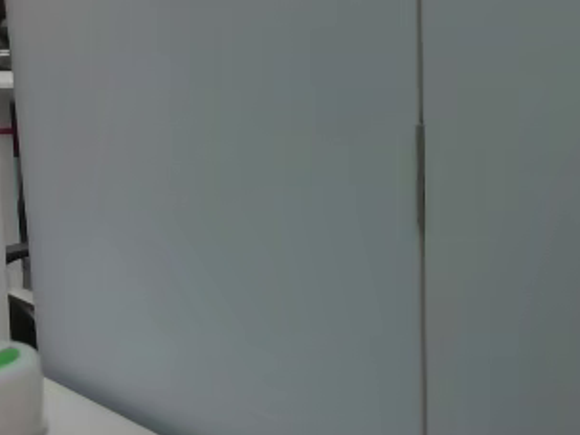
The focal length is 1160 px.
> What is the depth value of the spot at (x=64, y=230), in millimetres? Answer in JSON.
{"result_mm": 806}
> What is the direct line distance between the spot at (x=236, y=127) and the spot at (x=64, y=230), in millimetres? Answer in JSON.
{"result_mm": 231}
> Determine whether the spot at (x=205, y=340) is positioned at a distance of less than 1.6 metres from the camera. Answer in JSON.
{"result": true}
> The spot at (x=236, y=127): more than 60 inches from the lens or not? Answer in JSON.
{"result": false}
